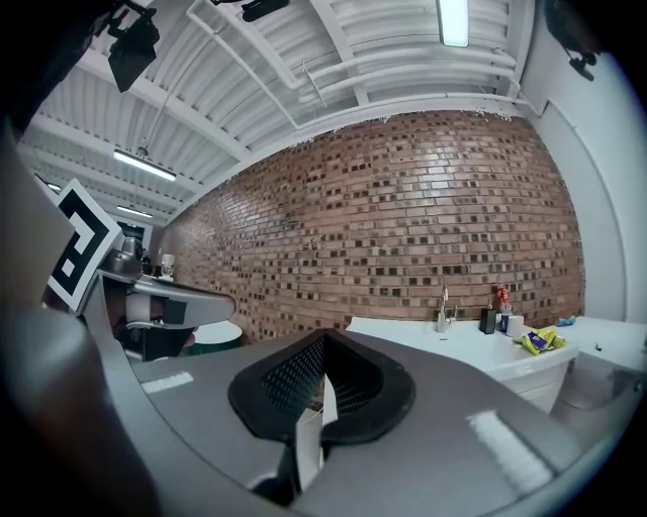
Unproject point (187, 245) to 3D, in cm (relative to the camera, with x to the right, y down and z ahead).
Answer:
(-261.7, -19.3, 228.5)

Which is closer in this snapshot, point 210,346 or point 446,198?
point 446,198

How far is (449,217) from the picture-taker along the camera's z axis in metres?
0.76

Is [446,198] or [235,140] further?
[235,140]

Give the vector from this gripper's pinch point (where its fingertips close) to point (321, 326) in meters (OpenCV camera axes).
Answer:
(-0.020, 0.433, 0.880)

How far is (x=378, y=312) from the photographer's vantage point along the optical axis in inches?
33.66

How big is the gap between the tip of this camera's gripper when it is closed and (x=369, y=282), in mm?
854

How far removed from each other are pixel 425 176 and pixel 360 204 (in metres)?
0.49

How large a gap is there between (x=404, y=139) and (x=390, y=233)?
0.81 meters

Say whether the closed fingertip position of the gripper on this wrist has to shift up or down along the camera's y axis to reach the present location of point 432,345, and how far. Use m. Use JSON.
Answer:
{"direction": "down", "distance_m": 0.370}

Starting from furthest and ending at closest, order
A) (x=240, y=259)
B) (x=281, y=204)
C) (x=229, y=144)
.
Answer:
(x=229, y=144) > (x=240, y=259) > (x=281, y=204)

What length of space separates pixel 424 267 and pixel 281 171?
60.78 inches

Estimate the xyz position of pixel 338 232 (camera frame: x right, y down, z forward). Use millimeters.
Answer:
(85, -163, 1049)

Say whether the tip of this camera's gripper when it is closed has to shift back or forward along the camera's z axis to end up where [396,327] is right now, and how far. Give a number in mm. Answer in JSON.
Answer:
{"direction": "forward", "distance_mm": 645}

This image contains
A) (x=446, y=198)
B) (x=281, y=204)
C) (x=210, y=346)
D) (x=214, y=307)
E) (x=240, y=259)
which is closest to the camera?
(x=214, y=307)

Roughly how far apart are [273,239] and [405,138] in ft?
4.57

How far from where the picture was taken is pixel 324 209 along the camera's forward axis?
44.59 inches

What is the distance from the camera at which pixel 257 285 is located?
1292 millimetres

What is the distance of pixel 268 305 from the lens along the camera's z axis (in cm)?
120.4

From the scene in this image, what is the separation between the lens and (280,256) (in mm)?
1231

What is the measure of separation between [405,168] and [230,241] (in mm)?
1850

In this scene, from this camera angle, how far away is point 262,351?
6.8 cm

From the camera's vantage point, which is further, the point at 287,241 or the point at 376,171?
the point at 287,241

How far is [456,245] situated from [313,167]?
4.141 feet

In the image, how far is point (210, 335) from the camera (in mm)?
1053

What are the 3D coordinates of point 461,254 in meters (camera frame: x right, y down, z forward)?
(0.777, -0.006, 0.702)

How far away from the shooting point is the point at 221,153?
6.446ft
